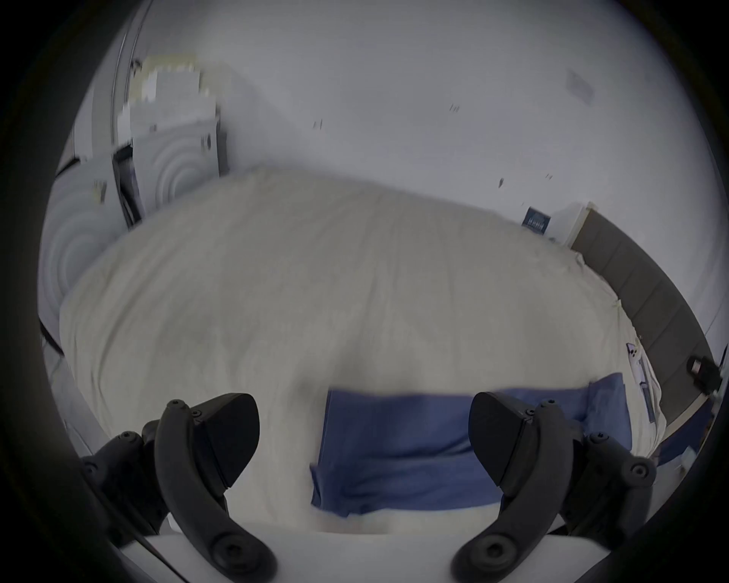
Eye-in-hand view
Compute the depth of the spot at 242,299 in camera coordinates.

About 32.1 centimetres.

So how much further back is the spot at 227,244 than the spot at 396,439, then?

My estimate is 21.4 centimetres.

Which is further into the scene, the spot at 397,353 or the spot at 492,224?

That's the spot at 492,224.

